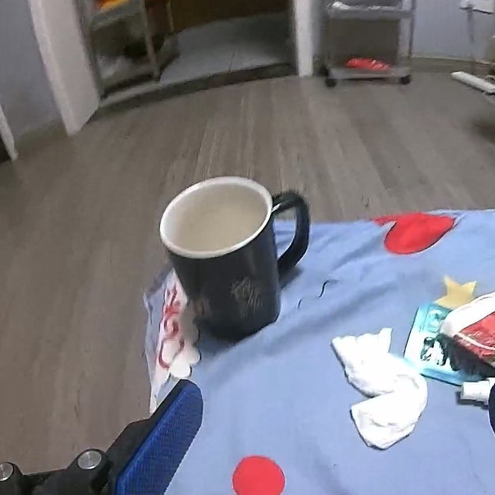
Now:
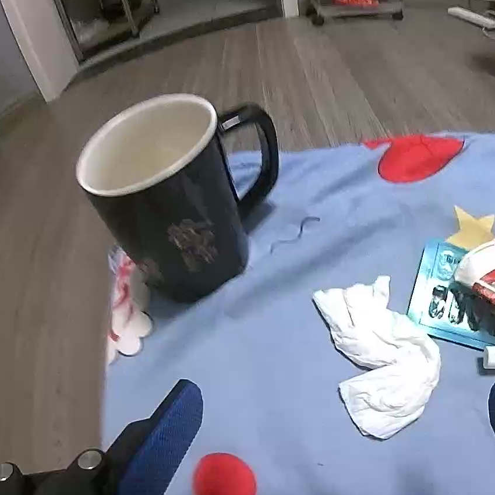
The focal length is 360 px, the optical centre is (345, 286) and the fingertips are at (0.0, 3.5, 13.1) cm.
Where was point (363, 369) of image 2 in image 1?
[368, 396]
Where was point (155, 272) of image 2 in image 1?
[211, 316]
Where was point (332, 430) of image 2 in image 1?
[344, 441]
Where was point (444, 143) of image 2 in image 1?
[439, 220]
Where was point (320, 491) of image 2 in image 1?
[335, 486]
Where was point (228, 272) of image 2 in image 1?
[266, 320]
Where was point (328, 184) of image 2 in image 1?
[344, 254]
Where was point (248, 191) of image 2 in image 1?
[282, 255]
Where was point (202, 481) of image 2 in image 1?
[240, 476]
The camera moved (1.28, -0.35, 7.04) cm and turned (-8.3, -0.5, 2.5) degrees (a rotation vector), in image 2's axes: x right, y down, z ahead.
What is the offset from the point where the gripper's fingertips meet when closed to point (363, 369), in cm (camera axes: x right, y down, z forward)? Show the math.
Match in image 1: (368, 396)
Lens distortion: too large to triangulate
Depth by eye ≈ 20.6 cm
Right of the camera ≈ 1.0 cm
Down from the camera ≈ 4.9 cm
From the fingertips = (right, down, depth) − fingertips = (1.0, 4.9, 20.6) − (0.0, 3.5, 13.1) = (1.0, 1.4, 7.5) cm
Would closing now pinch that exact spot? no
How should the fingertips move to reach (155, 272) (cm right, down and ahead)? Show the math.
Match in image 1: (211, 316)
Lens distortion: too large to triangulate
Depth by eye ≈ 19.2 cm
Right of the camera ≈ -11.3 cm
Down from the camera ≈ -0.8 cm
From the fingertips = (right, down, depth) − fingertips = (-11.3, -0.8, 19.2) − (0.0, 3.5, 13.1) = (-11.3, -4.3, 6.1) cm
Would closing now pinch that exact spot? no
